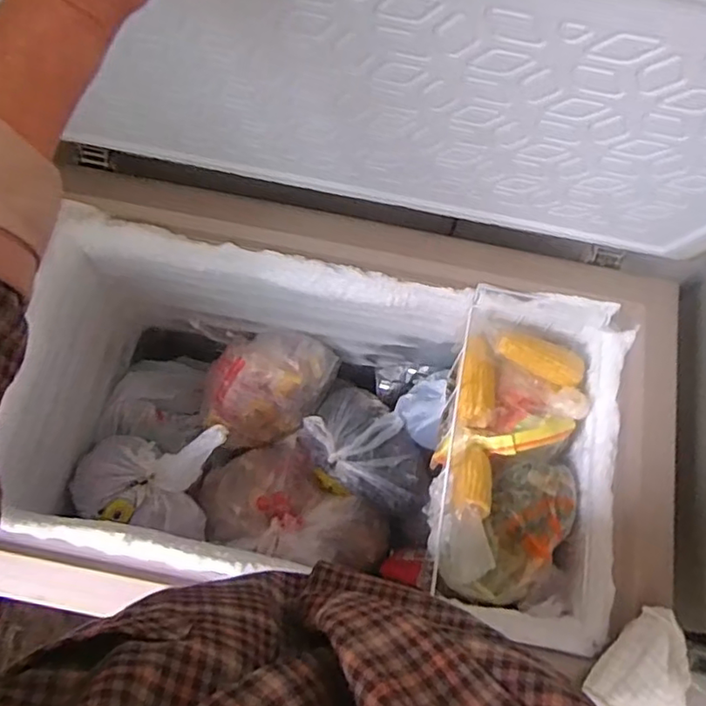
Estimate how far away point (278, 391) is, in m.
1.026
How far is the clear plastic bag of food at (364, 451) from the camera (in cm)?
107.7
